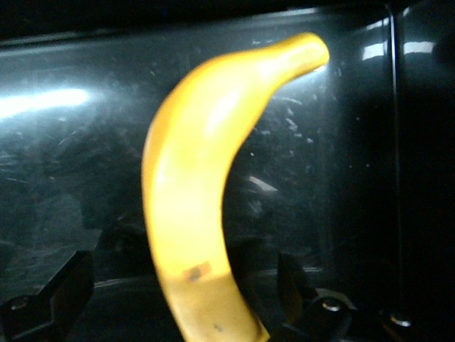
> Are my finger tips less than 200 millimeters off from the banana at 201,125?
yes
